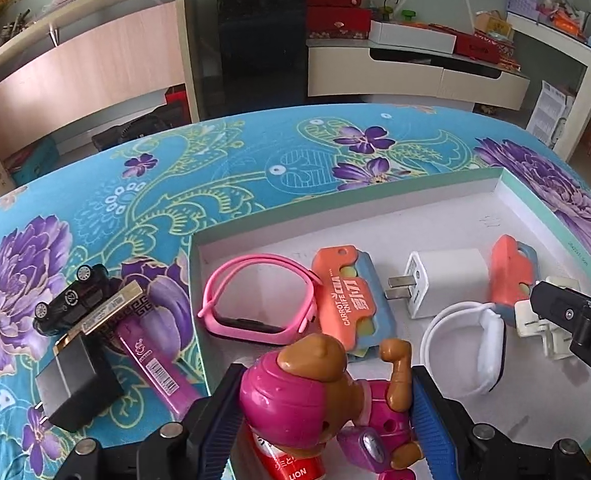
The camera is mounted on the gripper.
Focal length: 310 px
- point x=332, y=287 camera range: 17.3cm
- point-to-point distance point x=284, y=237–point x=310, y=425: 16.0cm
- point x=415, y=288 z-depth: 16.6cm
